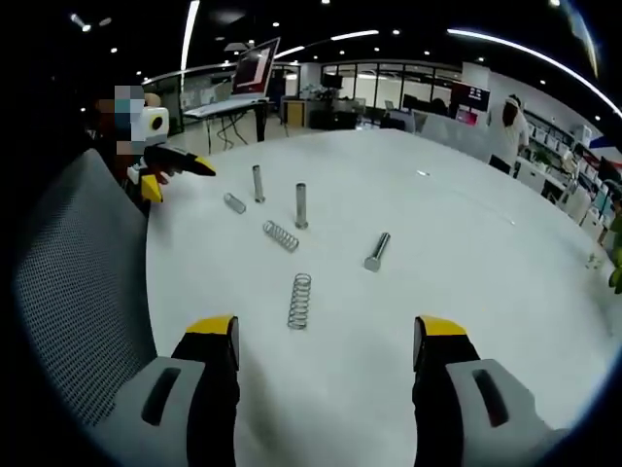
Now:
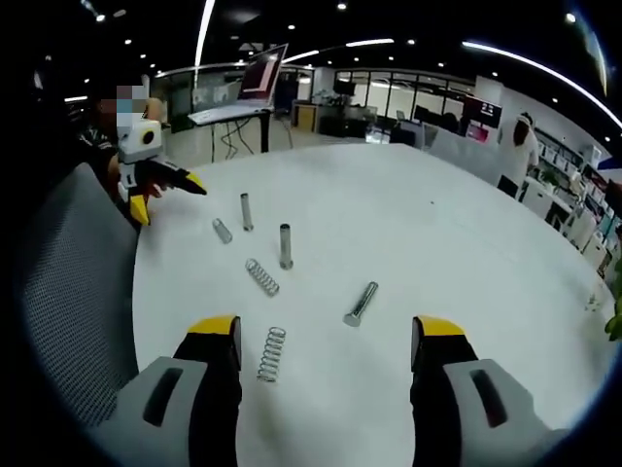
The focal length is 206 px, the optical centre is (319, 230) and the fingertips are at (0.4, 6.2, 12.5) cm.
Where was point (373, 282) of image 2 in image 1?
[386, 233]
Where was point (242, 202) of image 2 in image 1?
[254, 175]
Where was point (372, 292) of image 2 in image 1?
[386, 240]
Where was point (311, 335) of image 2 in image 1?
[335, 280]
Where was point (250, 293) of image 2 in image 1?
[270, 251]
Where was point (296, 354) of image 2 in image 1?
[320, 305]
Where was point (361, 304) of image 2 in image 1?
[378, 248]
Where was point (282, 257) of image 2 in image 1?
[297, 218]
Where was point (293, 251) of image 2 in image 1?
[308, 212]
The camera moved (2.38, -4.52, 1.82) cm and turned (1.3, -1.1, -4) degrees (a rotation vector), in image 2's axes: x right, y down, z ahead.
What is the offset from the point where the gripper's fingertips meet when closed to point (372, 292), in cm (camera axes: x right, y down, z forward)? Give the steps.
In image 1: (386, 240)
Lens distortion: too large to triangulate
Estimated depth ≈ 22.1 cm
Right of the camera ≈ 6.1 cm
Down from the camera ≈ 7.1 cm
Offset = (right, down, depth) − fingertips = (6.1, 7.1, 22.1) − (0.4, 6.2, 12.5) = (5.7, 0.9, 9.6) cm
Between the fingers? no
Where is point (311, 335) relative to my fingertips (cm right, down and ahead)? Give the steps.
In image 1: (335, 280)
Lens distortion: too large to triangulate
Estimated depth ≈ 18.2 cm
Right of the camera ≈ -0.7 cm
Down from the camera ≈ 10.2 cm
Offset = (right, down, depth) − fingertips = (-0.7, 10.2, 18.2) − (0.4, 6.2, 12.5) = (-1.1, 4.0, 5.7) cm
Between the fingers? no
